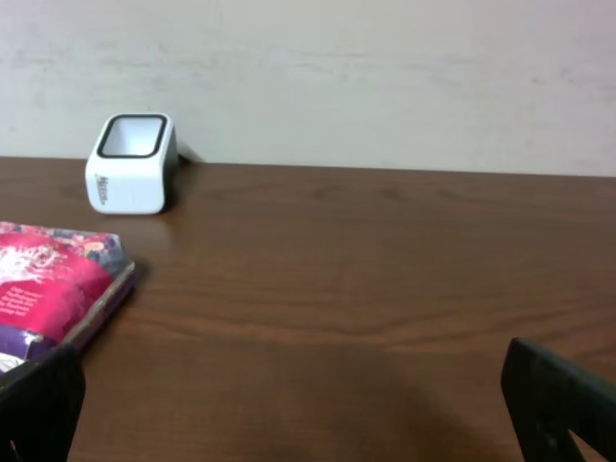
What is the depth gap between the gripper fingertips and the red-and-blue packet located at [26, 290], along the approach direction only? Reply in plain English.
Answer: Looking down the gripper's axis, the fingertips are behind the red-and-blue packet located at [26, 290] by 162 mm.
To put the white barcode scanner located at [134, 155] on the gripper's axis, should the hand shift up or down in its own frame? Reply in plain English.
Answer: In the gripper's frame, pointing straight at the white barcode scanner located at [134, 155] requires the gripper to move down.
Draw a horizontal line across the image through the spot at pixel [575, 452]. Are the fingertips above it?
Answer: Yes.
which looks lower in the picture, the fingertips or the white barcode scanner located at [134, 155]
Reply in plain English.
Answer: The fingertips are lower in the picture.
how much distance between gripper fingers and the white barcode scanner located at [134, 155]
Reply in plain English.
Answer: Straight-line range from the fingertips to the white barcode scanner located at [134, 155]: 422 mm.
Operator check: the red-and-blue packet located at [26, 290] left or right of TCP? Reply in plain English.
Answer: The lateral correction needed for the red-and-blue packet located at [26, 290] is to the left.
